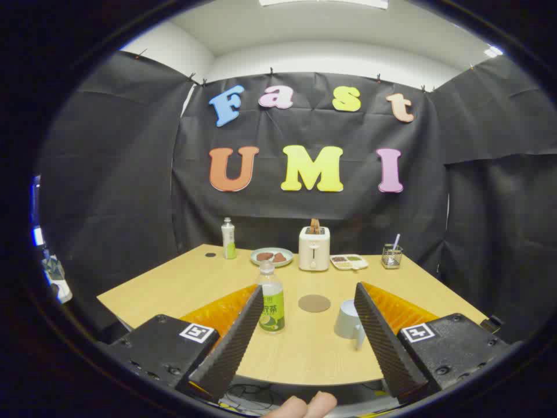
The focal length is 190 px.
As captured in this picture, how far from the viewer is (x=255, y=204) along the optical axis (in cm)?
104.8

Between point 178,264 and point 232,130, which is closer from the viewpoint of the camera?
point 178,264

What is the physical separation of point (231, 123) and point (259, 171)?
1.455ft

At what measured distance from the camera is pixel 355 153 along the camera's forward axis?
973 mm

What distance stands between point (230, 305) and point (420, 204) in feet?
3.88

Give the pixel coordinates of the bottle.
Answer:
(271,303)

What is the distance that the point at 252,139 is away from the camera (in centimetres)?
106.1

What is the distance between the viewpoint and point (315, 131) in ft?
3.32

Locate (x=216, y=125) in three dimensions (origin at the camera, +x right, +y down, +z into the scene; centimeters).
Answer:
(-43.8, -62.9, 108.6)

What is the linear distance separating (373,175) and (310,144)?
414 millimetres

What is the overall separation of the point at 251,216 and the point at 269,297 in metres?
0.75

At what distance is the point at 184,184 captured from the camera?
1.07 m

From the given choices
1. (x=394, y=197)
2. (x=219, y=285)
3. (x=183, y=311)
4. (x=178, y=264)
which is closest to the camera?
(x=183, y=311)

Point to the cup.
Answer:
[348, 319]

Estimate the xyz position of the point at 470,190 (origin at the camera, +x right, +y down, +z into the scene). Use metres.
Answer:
(1.043, -0.132, 0.609)

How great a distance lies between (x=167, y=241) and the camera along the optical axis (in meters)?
1.03

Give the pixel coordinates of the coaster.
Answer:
[314,303]

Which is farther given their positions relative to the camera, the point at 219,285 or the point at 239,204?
the point at 239,204

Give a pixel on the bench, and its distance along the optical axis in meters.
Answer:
[178, 284], 0.524 meters

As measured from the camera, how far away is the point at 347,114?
3.200 ft

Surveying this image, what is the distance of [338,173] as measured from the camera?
0.99m
